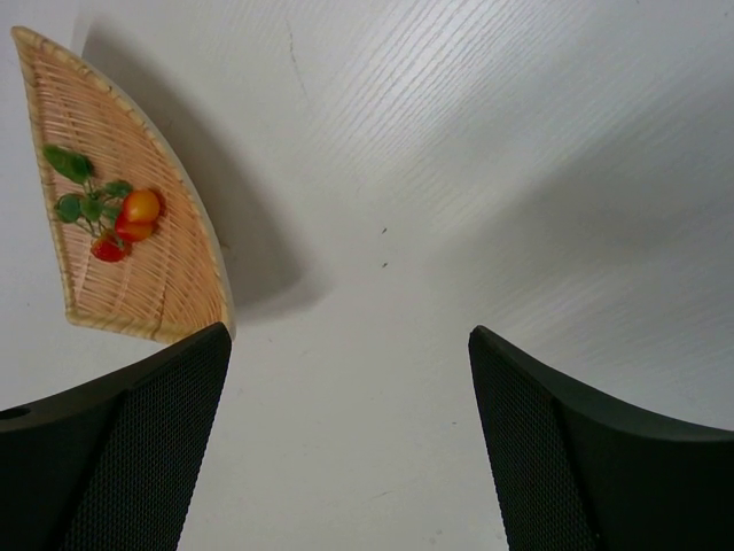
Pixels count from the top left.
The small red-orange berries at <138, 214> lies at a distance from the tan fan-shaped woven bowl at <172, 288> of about 0.064m.
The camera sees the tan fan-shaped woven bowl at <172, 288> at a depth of 0.349m.
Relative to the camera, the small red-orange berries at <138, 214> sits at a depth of 0.314m.
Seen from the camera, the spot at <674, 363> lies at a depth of 0.219m.
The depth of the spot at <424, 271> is 0.260m.
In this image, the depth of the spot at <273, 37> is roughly 0.238m.
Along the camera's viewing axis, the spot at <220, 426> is 0.436m out.
